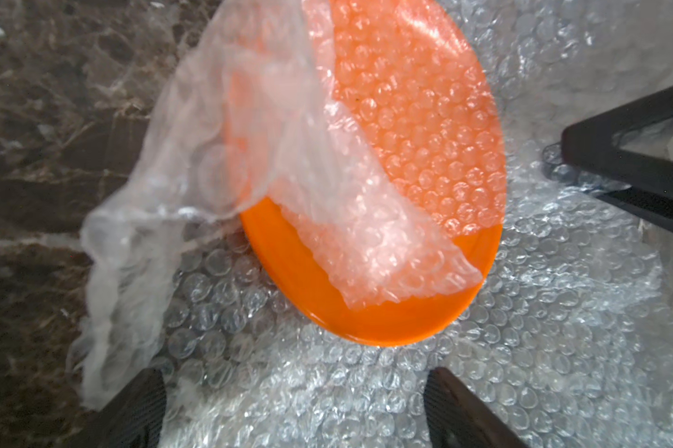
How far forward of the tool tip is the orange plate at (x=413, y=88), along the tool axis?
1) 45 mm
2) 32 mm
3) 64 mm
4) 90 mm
4)
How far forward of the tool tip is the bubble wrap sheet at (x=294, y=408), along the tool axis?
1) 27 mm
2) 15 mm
2)
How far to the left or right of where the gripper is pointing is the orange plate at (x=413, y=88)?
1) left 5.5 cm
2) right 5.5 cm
2)
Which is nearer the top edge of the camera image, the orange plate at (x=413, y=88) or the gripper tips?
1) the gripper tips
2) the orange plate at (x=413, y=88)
2)
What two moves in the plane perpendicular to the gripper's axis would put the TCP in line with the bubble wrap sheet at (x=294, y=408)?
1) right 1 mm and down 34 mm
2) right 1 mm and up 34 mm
1)
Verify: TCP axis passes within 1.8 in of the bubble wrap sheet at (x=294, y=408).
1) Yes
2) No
1)
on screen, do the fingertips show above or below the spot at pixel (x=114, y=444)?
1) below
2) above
2)
